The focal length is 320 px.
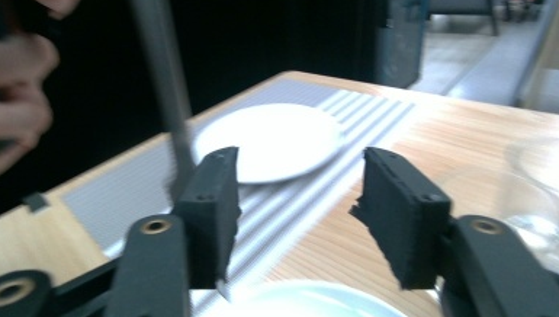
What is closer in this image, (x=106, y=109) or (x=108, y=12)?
(x=108, y=12)

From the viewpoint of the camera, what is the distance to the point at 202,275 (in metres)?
0.075

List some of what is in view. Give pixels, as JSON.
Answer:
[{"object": "knife blade", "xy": [160, 58]}]

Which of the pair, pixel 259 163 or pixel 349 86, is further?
pixel 349 86

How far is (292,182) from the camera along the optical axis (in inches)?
14.58

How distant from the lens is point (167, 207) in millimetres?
362

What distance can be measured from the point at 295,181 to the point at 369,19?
124.1 centimetres

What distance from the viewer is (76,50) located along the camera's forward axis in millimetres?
903

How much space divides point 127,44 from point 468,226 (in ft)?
3.773

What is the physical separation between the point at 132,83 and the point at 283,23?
0.767 metres

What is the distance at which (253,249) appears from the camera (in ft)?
0.973

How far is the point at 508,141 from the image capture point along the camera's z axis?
384 millimetres

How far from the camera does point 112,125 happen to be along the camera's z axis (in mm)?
1040

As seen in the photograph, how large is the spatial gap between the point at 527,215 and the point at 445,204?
19.6 centimetres

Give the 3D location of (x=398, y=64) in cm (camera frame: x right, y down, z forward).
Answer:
(66.8, -52.6, 176.6)

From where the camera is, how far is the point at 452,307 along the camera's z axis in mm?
64

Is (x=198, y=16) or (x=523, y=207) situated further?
(x=198, y=16)

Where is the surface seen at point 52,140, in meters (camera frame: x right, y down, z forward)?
(-0.664, -0.053, 0.907)
